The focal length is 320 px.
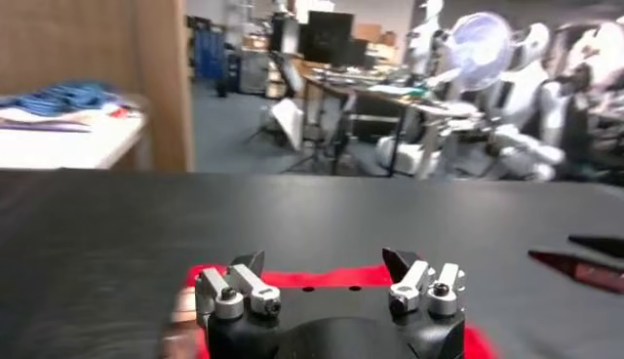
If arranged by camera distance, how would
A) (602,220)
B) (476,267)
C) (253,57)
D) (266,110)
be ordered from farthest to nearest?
(253,57) → (266,110) → (602,220) → (476,267)

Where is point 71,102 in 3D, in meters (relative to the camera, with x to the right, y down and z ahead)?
(-0.569, -0.183, 0.749)

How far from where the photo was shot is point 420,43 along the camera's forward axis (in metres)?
2.675

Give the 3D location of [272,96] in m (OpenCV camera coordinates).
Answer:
(-0.736, -1.549, 5.879)

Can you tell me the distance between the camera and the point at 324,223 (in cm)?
47.9

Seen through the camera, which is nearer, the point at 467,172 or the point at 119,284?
the point at 119,284

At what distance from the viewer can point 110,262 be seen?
0.349 meters

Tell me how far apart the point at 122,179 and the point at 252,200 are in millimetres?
224

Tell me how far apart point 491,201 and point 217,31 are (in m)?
7.085

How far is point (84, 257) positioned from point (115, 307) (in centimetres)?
9.6

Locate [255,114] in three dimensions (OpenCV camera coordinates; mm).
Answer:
(-815, -948, 4606)

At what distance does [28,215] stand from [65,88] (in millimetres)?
574

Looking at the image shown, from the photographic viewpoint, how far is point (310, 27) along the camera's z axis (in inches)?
83.48

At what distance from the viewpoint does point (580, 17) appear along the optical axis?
16.992 feet

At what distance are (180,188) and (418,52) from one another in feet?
8.830

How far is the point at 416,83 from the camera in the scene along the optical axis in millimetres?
2817

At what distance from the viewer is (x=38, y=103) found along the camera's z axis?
2.406 feet

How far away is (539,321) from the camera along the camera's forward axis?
345mm

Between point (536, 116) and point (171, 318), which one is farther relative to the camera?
point (536, 116)

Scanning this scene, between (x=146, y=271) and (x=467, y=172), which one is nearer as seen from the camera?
(x=146, y=271)

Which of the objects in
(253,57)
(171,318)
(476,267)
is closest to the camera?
(171,318)

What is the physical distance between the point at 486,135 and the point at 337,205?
137.9cm

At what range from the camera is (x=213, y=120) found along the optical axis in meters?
4.069
